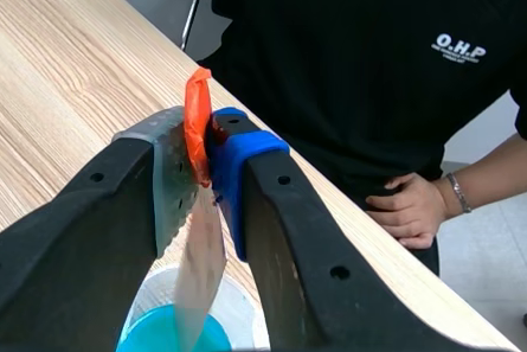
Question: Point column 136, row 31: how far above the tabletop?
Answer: approx. 0.000 meters

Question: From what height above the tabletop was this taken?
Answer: approx. 0.374 meters

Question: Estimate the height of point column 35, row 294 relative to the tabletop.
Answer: approx. 0.303 meters

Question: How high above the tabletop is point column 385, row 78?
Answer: approx. 0.043 meters

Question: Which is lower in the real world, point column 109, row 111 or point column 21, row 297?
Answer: point column 109, row 111

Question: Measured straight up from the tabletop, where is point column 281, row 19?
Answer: approx. 0.043 meters

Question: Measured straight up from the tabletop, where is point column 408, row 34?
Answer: approx. 0.106 meters

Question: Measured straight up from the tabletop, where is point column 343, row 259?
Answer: approx. 0.314 meters

